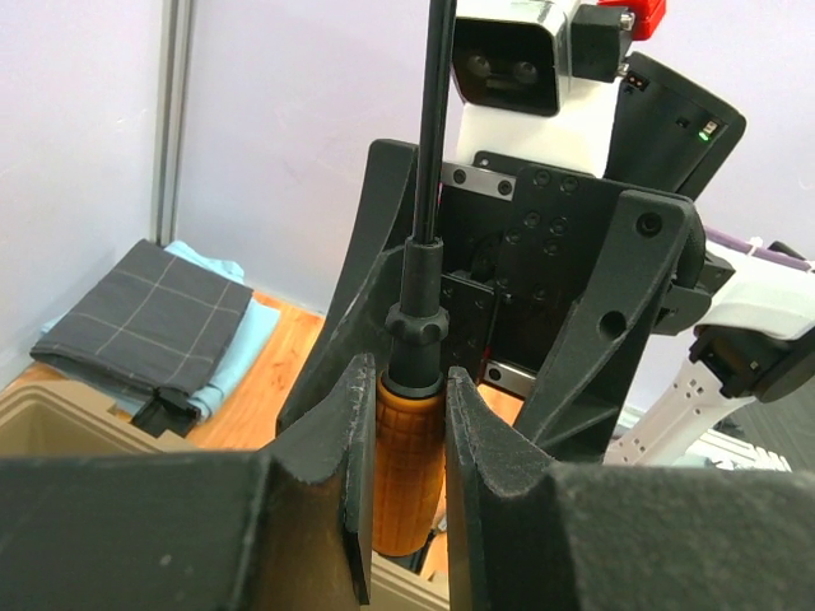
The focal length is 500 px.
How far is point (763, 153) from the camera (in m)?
0.681
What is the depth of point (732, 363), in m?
0.468
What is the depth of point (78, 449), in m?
0.425
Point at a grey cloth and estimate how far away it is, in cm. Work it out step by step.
Location: (154, 327)
Endpoints: (84, 297), (219, 359)
Size in the image = √((219 - 84)² + (359 - 297)²) = 149 px
Physical size ≈ 19.1 cm
Distance from the camera = focal length · physical size / size in the image = 500 · 19.1 / 149 = 64.1 cm
